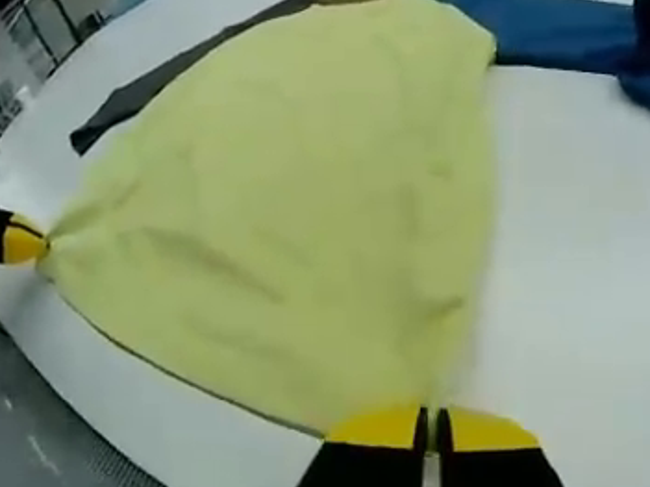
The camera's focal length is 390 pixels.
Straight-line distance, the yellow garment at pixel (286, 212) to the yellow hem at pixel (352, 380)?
0.097 meters.
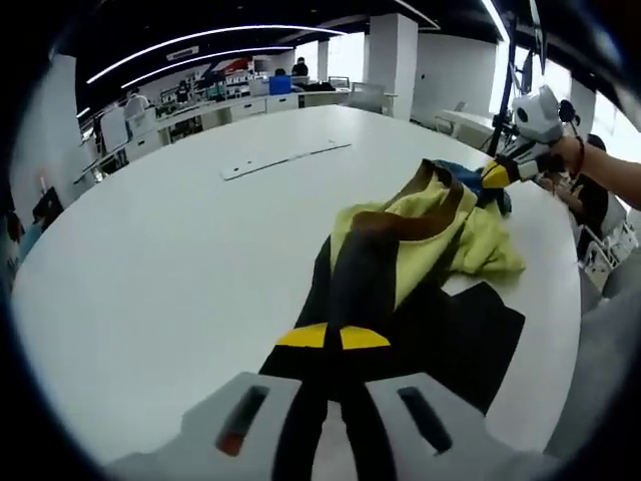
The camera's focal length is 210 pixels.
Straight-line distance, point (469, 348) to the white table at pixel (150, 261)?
0.337 meters.
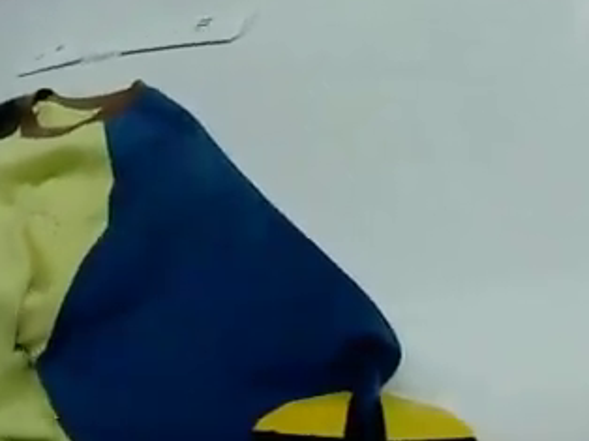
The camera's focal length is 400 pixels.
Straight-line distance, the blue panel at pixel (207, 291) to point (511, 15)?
0.366 meters.
